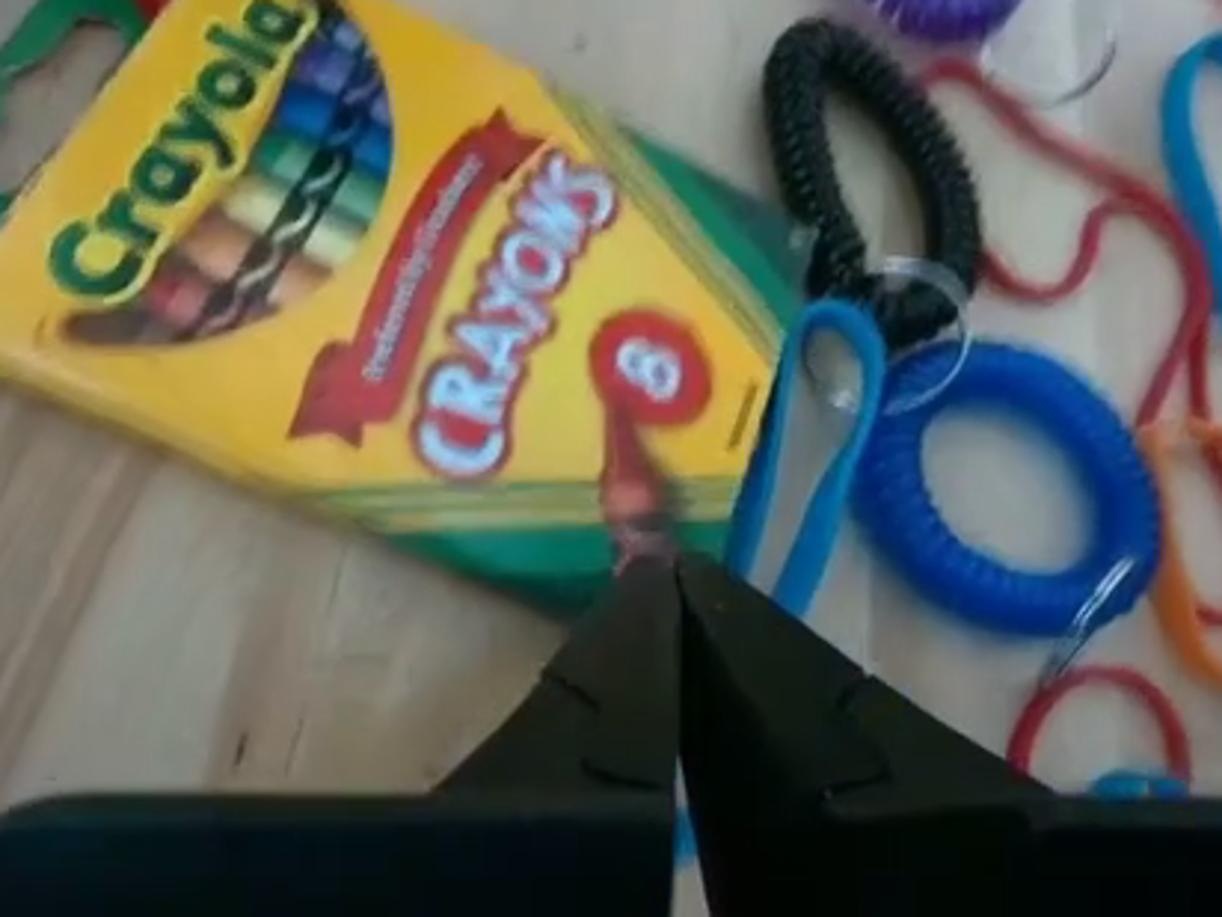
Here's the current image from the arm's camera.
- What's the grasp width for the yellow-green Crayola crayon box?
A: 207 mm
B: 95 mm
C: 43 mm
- B
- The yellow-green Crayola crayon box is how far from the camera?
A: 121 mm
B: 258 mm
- A
